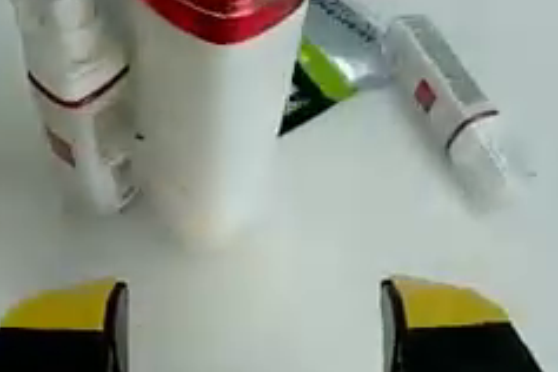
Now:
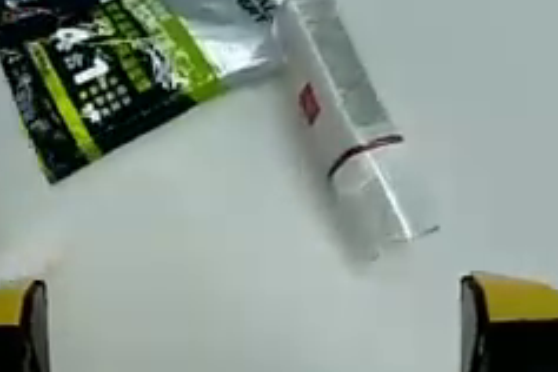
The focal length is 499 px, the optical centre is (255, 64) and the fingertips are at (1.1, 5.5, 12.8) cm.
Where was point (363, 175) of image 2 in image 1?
[475, 141]
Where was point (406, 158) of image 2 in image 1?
[503, 129]
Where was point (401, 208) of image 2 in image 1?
[508, 164]
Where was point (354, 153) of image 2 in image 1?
[465, 125]
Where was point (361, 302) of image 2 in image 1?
[480, 249]
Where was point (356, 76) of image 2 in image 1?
[457, 70]
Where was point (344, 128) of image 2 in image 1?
[455, 108]
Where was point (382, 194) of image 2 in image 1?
[489, 157]
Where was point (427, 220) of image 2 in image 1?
[529, 167]
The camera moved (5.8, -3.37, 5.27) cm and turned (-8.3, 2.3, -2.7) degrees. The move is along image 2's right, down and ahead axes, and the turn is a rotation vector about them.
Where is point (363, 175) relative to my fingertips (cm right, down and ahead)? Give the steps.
Match in image 1: (475, 141)
Lens distortion: large, but it has little effect on this depth
Without the rotation = (475, 141) rotated by (8.3, -2.3, 2.7) degrees = (447, 77)
Shift in y = 77 − 175 = -98 px
Pixels from centre = 77 − 64 = 13 px
Depth = (focal length × move down − pixels from centre × move ahead) ÷ shift = (499 × (-3.37) − 13 × 5.27) ÷ (-98) = (-1681.63 − 68.51) ÷ (-98) = -1750.14 ÷ (-98) = 17.9 cm
Right of the camera ≈ 4.0 cm
Down from the camera ≈ 4.1 cm
From the fingertips = (right, down, depth) − fingertips = (4.0, 4.1, 17.9) − (1.1, 5.5, 12.8) = (2.9, -1.4, 5.1) cm
Between the fingers? no
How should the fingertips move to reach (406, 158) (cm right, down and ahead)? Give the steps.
Match in image 1: (503, 129)
Lens distortion: large, but it has little effect on this depth
Without the rotation = (503, 129) rotated by (8.3, -2.3, 2.7) degrees = (475, 67)
Shift in y = 67 − 158 = -91 px
Pixels from centre = 67 − 64 = 3 px
Depth = (focal length × move down − pixels from centre × move ahead) ÷ shift = (499 × (-3.37) − 3 × 5.27) ÷ (-91) = (-1681.63 − 15.81) ÷ (-91) = -1697.44 ÷ (-91) = 18.7 cm
Right of the camera ≈ 5.9 cm
Down from the camera ≈ 3.7 cm
From the fingertips = (right, down, depth) − fingertips = (5.9, 3.7, 18.7) − (1.1, 5.5, 12.8) = (4.8, -1.8, 5.9) cm
Between the fingers? no
